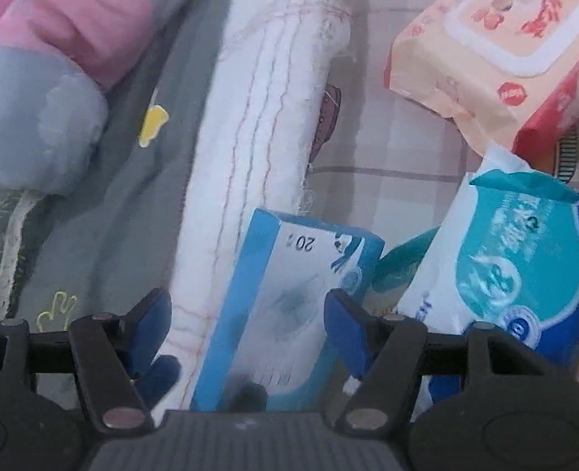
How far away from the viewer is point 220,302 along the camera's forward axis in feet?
0.74

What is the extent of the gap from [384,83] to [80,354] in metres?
0.26

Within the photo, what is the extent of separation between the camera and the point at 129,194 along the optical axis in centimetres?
35.2

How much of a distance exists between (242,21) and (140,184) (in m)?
0.17

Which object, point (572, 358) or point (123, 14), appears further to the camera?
point (123, 14)

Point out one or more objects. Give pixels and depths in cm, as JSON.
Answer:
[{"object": "wipes pack", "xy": [521, 30], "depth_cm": 18.6}, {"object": "rolled quilt", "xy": [273, 85], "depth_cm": 26.3}, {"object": "bundled duvet", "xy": [47, 47], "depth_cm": 33.7}]

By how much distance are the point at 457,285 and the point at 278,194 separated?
0.12m

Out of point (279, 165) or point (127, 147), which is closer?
point (279, 165)

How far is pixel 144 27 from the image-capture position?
408 millimetres

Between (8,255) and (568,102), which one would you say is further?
(8,255)

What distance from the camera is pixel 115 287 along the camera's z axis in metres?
0.31

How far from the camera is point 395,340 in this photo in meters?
0.09

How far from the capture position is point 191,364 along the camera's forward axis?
225 mm

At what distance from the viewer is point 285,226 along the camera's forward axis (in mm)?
160

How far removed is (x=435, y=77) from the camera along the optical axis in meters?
0.22

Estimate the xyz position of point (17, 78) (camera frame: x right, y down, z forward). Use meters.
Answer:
(-0.272, -0.155, 0.327)

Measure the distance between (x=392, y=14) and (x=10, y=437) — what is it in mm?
348

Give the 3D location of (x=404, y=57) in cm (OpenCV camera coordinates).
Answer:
(7.5, -11.0, 23.5)
